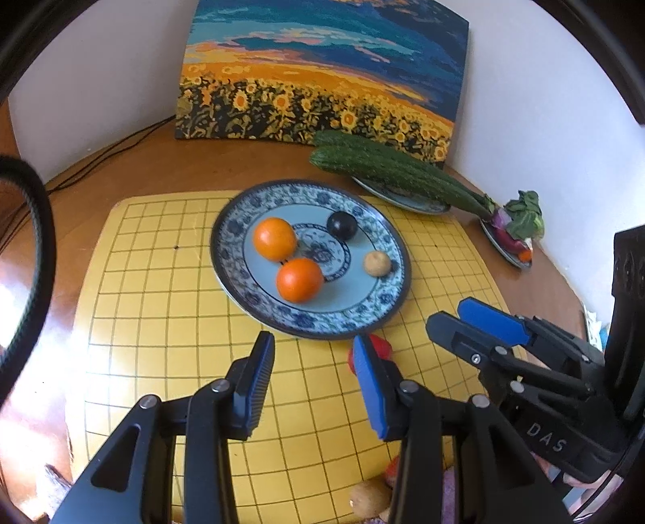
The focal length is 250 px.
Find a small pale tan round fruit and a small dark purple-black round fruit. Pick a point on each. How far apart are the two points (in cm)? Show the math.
Small pale tan round fruit: pixel (377, 264), depth ~ 20.0 cm
Small dark purple-black round fruit: pixel (341, 224), depth ~ 21.6 cm
Difference in the image plane ~ 4.6 cm
Depth difference = 21.6 - 20.0 = 1.6 cm
Total distance = sqrt(difference in the image plane**2 + depth difference**2) = sqrt(4.6**2 + 1.6**2) = 4.9 cm
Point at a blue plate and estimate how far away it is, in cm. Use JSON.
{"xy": [354, 302], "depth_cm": 19.3}
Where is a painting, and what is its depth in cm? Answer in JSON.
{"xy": [274, 69], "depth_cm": 27.1}
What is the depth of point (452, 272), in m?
0.254
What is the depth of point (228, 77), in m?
0.265
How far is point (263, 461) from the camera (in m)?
0.117
